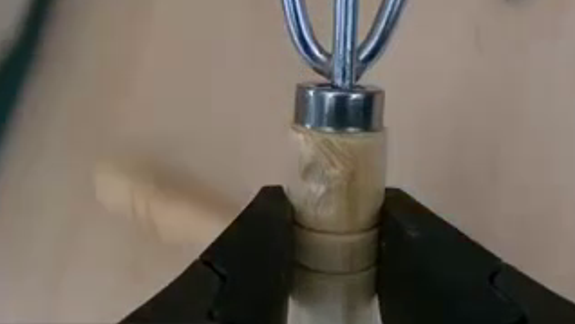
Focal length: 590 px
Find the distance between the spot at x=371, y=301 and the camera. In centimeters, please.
roughly 9.9 centimeters
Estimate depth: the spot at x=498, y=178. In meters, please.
roughly 0.186 meters
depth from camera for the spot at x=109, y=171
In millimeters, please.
roughly 225 millimeters
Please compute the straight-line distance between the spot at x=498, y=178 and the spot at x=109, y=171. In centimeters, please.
roughly 14.0 centimeters
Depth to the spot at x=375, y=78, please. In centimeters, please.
roughly 20.3 centimeters
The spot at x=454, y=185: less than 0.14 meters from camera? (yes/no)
no
